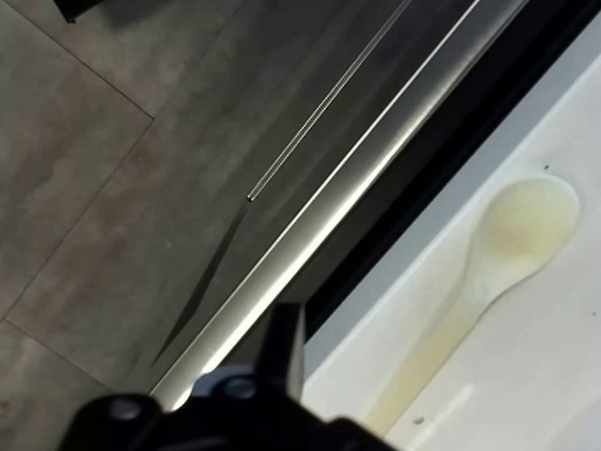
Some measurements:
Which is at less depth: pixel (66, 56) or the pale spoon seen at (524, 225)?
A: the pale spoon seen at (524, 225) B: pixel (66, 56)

A: the pale spoon seen at (524, 225)

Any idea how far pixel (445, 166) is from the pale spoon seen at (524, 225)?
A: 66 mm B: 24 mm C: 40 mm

A: 66 mm

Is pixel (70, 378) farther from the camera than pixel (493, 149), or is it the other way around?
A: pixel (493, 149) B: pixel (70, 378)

B: pixel (70, 378)

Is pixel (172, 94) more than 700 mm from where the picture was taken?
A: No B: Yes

B: Yes

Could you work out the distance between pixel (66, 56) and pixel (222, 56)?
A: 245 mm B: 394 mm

A: 245 mm

